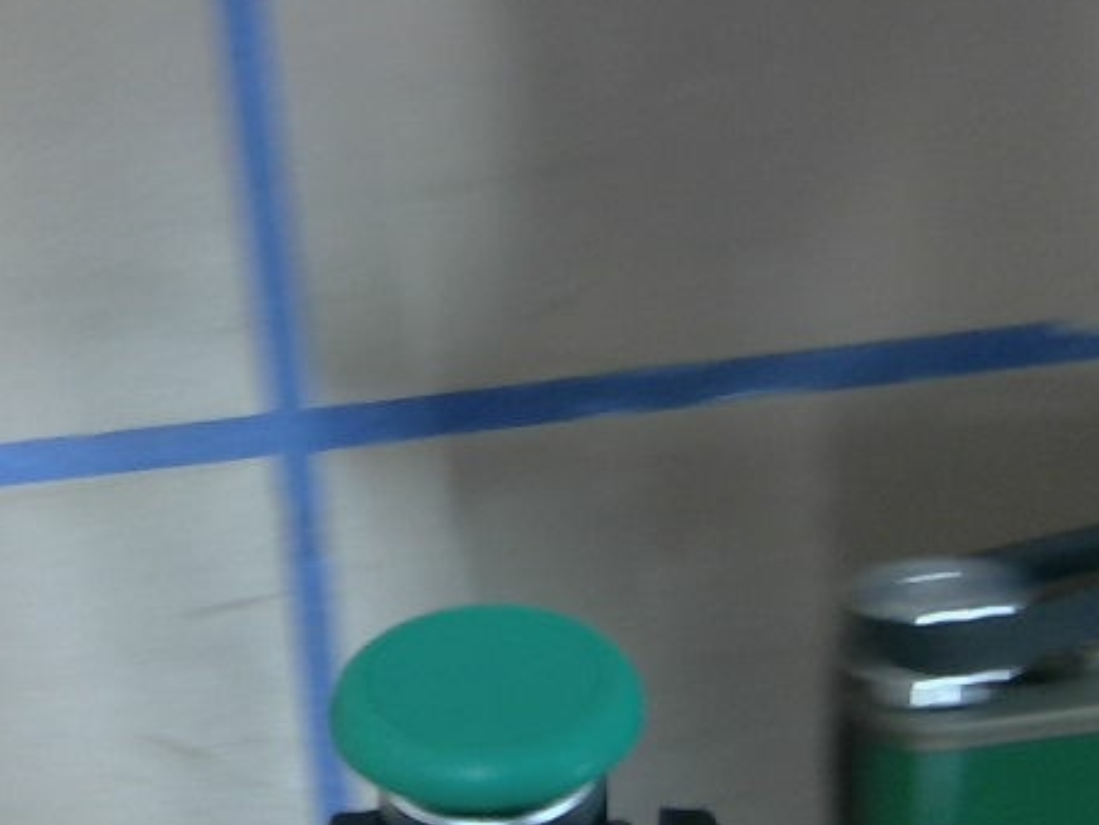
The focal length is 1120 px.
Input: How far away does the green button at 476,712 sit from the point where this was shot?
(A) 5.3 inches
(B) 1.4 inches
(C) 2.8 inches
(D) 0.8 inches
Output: A
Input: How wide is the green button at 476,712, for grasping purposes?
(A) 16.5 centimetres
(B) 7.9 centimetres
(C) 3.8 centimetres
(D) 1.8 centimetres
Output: C
